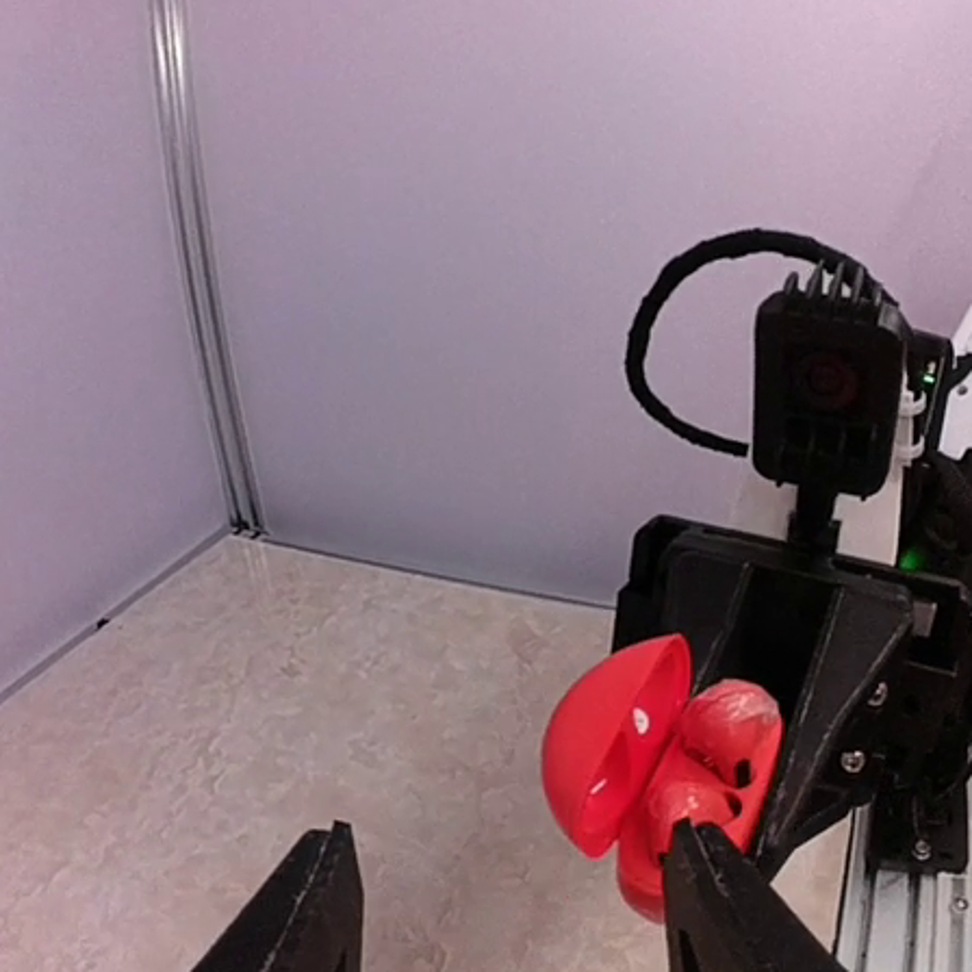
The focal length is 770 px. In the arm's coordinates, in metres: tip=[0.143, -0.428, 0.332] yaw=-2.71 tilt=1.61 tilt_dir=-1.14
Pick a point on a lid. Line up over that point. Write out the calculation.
Lid: at (612, 723)
Where the gripper would land: below the picture
Error right in the picture ≈ 0.017 m
Error up in the picture ≈ 0.033 m
Picture right, in the arm's axes = (cos(yaw), sin(yaw)) = (cos(-2.71), sin(-2.71)) = (-0.908, -0.418)
Picture up, in the arm's axes = (-sin(yaw), cos(yaw)) = (0.418, -0.908)
Move = error right × picture right + error up × picture up = 0.017 × (-0.908, -0.418) + 0.033 × (0.418, -0.908) = (-0.002, -0.037) m
Target = tip + move = (0.143, -0.428) + (-0.002, -0.037) = (0.141, -0.465) m
Length of the move = √((-0.002)² + (-0.037)²) = 0.037 m
Lined up to begin with (within 0.02 m)? 0.037 ≥ 0.02, so no
